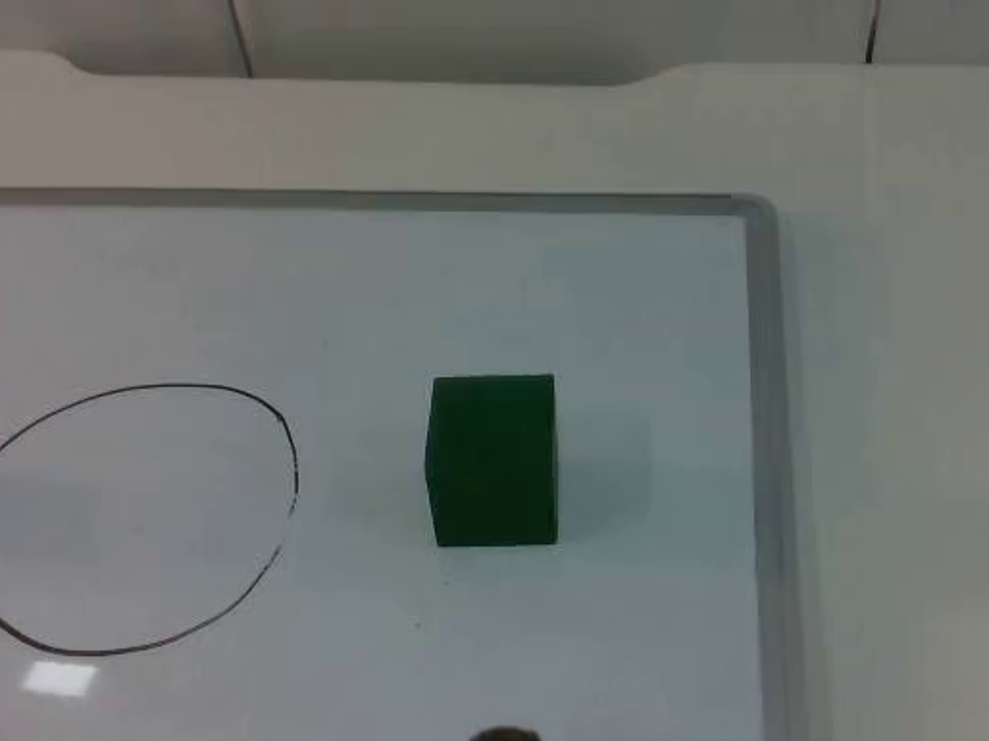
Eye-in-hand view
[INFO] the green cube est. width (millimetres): 48
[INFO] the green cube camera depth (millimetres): 436
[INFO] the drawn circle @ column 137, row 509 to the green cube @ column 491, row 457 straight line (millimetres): 164
